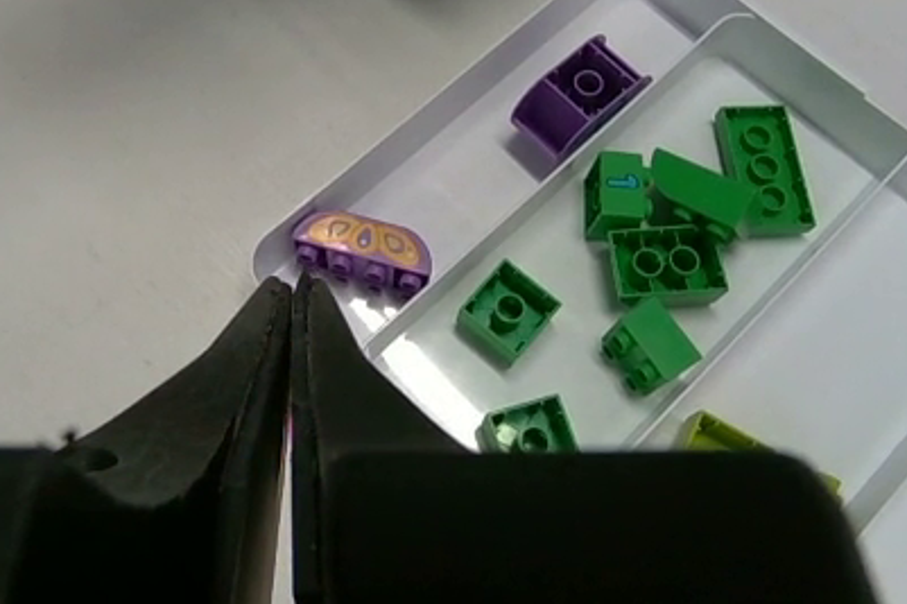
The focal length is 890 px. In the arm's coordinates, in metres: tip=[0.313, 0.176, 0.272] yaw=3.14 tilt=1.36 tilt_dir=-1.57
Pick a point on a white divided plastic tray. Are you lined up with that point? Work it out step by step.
White divided plastic tray: pixel (880, 344)
Going straight down, the gripper lands at: (334, 510)
Gap right in the picture ≈ 0.245 m
Gap up in the picture ≈ 0.069 m
Picture right, in the arm's axes = (cos(yaw), sin(yaw)) = (cos(3.14), sin(3.14)) = (-1.000, 0.002)
Picture up, in the arm's axes = (-sin(yaw), cos(yaw)) = (-0.002, -1.000)
Move = gap right × picture right + gap up × picture up = 0.245 × (-1.000, 0.002) + 0.069 × (-0.002, -1.000) = (-0.245, -0.069) m
Target = tip + move = (0.313, 0.176) + (-0.245, -0.069) = (0.068, 0.107) m
Length of the move = √((-0.245)² + (-0.069)²) = 0.255 m
Lined up (within 0.02 m)? 0.255 ≥ 0.02, so no
